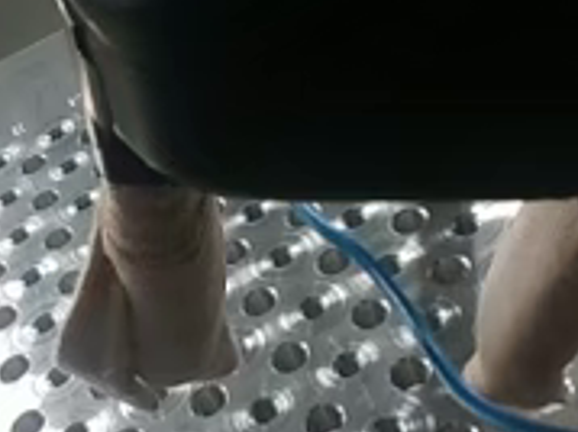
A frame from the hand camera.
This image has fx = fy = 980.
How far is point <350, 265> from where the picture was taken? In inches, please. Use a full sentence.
In this image, the depth of point <350, 265> is roughly 8.9 inches.
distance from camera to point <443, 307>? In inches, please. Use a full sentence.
From where the picture was taken, point <443, 307> is about 8.2 inches away.
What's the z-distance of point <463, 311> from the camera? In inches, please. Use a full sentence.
Relative to the camera, point <463, 311> sits at a depth of 8.1 inches.
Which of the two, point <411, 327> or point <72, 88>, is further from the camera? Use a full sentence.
Given point <411, 327> and point <72, 88>, the farther one from the lens is point <72, 88>.
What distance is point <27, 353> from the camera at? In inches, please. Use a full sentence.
In this image, the depth of point <27, 353> is roughly 9.5 inches.
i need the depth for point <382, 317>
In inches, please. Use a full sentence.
Point <382, 317> is at a depth of 8.4 inches.
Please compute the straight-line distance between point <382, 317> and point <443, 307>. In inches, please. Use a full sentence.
The Euclidean distance from point <382, 317> to point <443, 307> measures 0.6 inches.
